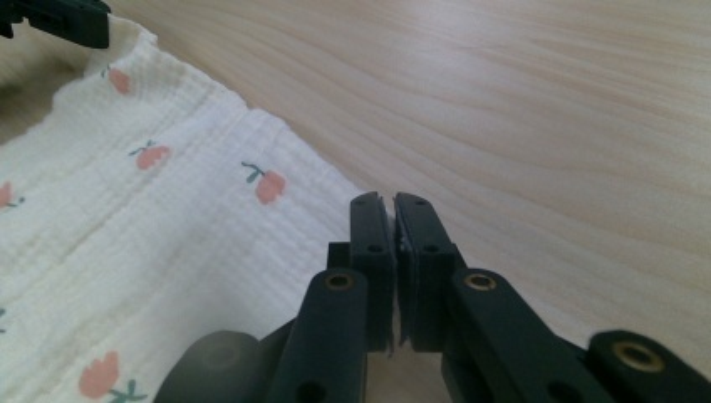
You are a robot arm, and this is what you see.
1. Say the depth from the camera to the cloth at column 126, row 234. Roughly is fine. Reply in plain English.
The distance between the lens and the cloth at column 126, row 234 is 6 inches.
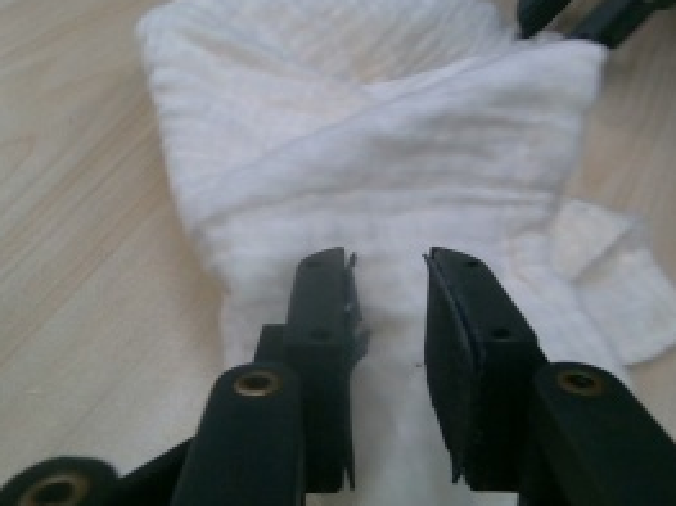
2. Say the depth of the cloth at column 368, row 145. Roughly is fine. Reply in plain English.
The distance between the lens and the cloth at column 368, row 145 is 6 inches.
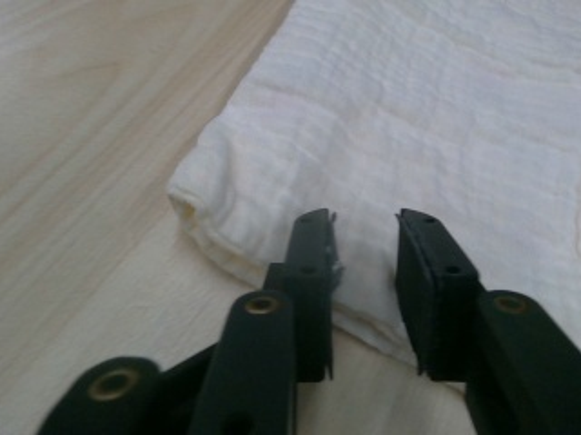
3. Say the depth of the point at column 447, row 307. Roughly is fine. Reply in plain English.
The distance between the lens and the point at column 447, row 307 is 3 inches.
